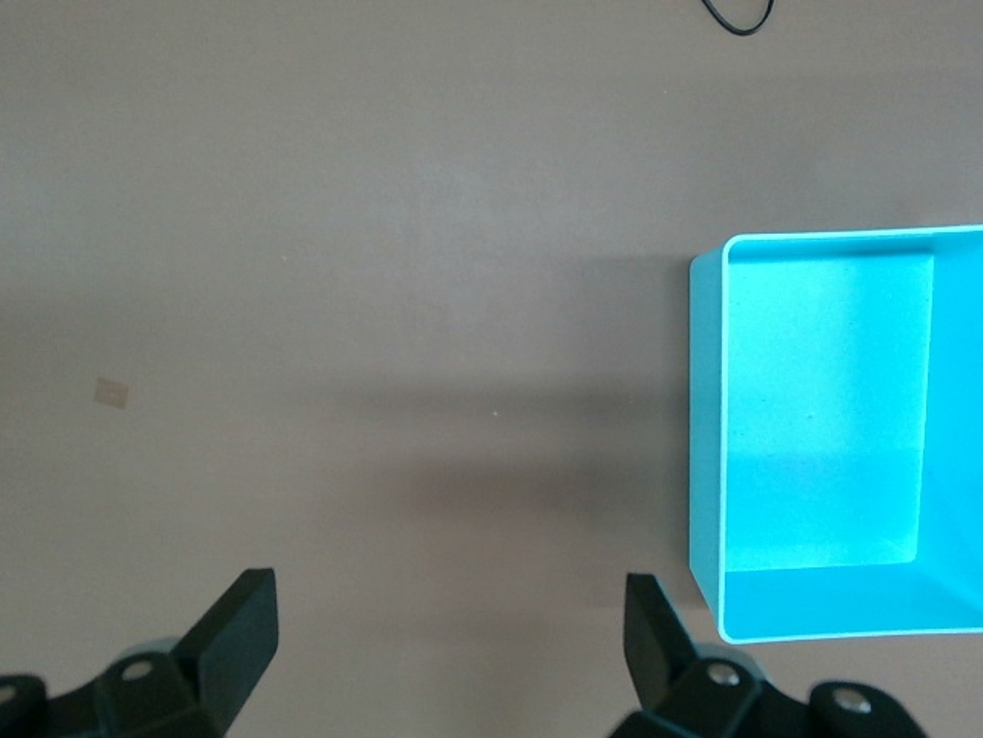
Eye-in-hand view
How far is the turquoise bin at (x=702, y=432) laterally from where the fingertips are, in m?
right: 0.190
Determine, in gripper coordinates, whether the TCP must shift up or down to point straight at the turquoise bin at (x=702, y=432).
down
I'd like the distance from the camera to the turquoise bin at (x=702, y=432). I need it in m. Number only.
0.505
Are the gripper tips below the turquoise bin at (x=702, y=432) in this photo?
yes
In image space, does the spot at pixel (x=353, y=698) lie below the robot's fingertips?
yes
